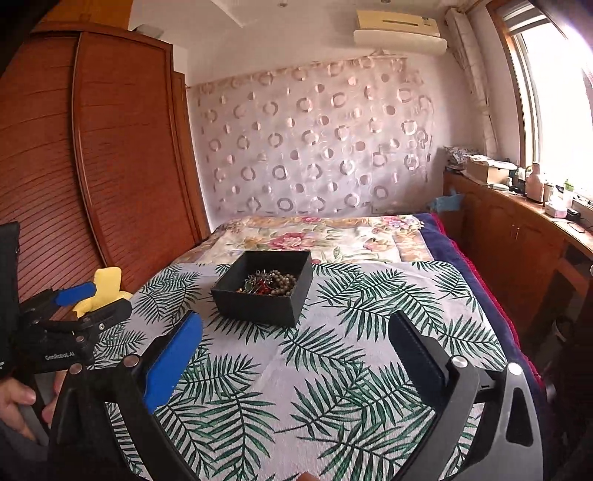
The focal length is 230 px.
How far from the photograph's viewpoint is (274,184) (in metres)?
2.160

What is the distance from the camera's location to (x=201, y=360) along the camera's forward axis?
0.268 metres

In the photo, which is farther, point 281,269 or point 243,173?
point 243,173

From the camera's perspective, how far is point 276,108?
181.8cm

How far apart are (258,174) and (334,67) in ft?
4.251

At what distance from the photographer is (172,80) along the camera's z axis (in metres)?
0.991

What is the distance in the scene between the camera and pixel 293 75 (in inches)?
64.80

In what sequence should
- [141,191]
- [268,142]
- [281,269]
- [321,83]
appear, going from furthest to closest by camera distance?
[268,142] > [321,83] > [141,191] > [281,269]

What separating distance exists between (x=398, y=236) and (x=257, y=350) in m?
1.092

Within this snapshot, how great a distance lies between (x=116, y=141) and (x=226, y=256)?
0.836 m

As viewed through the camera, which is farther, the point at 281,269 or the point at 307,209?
the point at 307,209

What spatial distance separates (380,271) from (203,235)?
1.457 m

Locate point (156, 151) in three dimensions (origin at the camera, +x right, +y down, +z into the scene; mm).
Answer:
(-783, -557, 1029)

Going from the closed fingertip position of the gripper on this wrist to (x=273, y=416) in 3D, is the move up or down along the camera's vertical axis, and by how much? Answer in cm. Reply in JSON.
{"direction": "down", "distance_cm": 13.8}

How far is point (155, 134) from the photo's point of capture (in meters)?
0.988

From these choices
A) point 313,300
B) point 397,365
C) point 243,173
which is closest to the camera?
point 397,365

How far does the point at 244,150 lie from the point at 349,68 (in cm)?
128.5

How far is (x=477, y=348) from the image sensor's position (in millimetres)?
203

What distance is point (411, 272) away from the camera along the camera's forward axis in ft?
1.256

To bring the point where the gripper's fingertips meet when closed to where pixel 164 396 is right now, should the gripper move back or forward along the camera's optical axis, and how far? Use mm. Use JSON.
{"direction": "back", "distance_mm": 66}

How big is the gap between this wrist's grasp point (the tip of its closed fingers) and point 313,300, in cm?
23.6

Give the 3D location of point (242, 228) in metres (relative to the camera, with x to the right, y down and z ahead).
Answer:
(-0.342, -0.142, 1.455)

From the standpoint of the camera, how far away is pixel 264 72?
1664 millimetres

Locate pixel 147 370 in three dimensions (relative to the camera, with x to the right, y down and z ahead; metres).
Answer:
(-0.053, 0.043, 0.060)

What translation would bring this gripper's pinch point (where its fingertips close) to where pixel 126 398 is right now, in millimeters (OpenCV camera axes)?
(-53, 9, -86)

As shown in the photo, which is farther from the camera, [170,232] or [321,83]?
[321,83]

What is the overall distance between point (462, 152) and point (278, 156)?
5.655ft
